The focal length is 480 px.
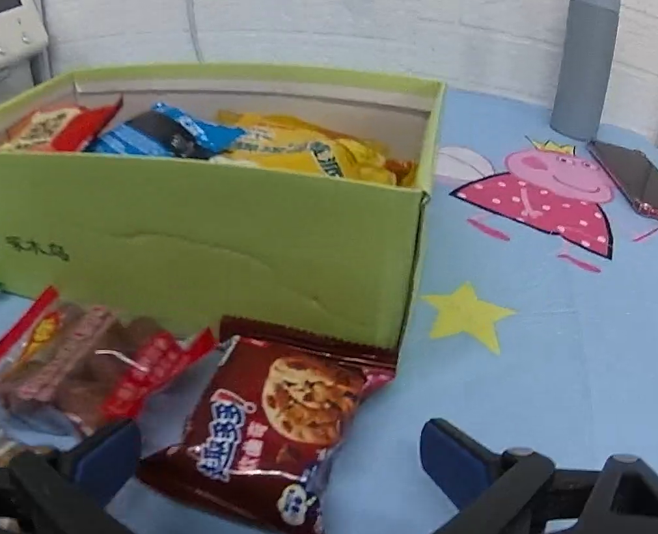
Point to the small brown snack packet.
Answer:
[2, 450]

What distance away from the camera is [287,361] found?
174mm

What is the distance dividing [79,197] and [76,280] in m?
0.051

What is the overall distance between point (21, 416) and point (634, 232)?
406mm

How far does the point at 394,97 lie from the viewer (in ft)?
0.927

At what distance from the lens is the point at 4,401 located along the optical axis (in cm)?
15.9

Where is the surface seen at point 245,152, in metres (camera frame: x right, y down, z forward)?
(-0.036, -0.051, 0.209)

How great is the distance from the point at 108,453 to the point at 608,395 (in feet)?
0.692

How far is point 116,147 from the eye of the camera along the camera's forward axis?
22.4 centimetres

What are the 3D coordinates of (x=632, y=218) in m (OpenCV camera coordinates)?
(0.251, -0.045, 0.344)

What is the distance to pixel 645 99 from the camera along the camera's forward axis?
1.702 ft

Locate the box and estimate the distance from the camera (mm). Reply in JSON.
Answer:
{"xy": [181, 252], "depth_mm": 183}

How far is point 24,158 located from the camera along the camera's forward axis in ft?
0.580

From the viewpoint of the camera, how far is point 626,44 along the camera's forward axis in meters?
0.490

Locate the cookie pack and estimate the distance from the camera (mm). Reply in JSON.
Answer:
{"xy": [272, 434], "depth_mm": 148}

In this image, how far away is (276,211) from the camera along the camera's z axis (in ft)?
0.528

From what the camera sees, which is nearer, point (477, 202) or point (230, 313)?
point (230, 313)

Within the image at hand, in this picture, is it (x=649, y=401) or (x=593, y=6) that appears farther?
(x=593, y=6)

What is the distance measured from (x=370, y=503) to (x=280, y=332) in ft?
0.241
